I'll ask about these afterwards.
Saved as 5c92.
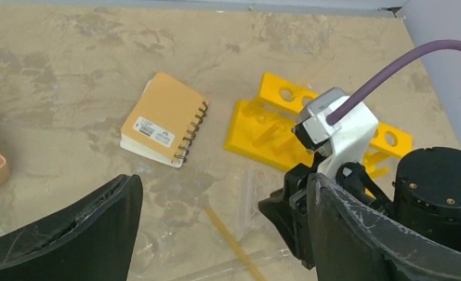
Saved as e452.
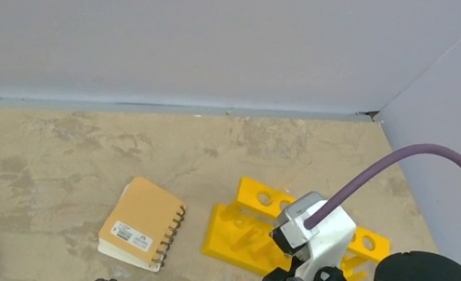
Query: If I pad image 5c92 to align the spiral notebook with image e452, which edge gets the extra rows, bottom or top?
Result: Top
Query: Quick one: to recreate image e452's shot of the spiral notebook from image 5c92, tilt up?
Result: Yes
